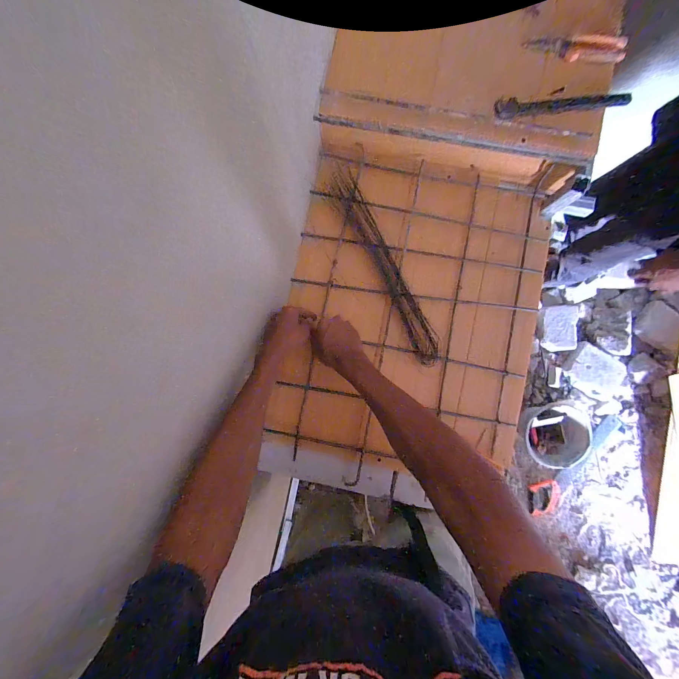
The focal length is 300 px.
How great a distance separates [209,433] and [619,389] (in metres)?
1.737

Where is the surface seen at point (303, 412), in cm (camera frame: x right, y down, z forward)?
(-7.7, 15.7, 64.1)

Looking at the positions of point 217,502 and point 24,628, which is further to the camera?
point 217,502

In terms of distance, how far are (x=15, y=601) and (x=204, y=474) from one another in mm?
164

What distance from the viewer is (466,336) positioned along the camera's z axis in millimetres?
647

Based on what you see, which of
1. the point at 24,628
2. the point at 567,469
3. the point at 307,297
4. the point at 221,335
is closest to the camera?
the point at 24,628

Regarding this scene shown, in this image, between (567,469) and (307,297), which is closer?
(307,297)

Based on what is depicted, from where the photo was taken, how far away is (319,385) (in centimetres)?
64.7

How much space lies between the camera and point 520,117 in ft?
1.908

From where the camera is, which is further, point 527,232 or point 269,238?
point 527,232

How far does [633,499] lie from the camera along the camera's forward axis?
136.6 centimetres

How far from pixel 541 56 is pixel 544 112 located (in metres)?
0.132

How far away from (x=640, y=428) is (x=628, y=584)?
73.2 centimetres

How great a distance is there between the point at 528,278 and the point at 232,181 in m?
0.607

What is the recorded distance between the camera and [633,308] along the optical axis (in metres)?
1.334

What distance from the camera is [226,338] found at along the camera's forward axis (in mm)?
431

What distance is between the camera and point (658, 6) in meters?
0.779

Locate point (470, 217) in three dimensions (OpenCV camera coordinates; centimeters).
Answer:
(29.1, -27.2, 66.4)

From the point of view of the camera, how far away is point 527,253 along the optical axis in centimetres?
65.4

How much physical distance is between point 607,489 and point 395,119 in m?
1.795

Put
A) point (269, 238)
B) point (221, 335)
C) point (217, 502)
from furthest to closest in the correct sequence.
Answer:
point (269, 238)
point (221, 335)
point (217, 502)

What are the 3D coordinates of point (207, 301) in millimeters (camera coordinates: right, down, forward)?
(-180, -52, 408)

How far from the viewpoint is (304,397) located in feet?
2.108
